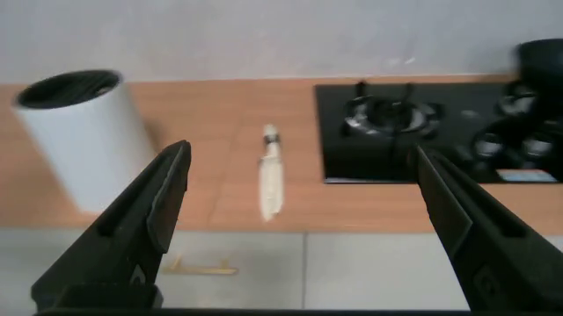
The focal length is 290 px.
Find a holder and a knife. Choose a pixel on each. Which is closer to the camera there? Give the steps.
Holder: at (84, 140), depth ≈ 40.3 cm
Knife: at (272, 174), depth ≈ 53.3 cm
Compare the depths: 40.3 < 53.3
Closer: holder
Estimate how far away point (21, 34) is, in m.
0.878
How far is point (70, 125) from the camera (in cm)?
38.5
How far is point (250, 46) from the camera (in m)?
0.853
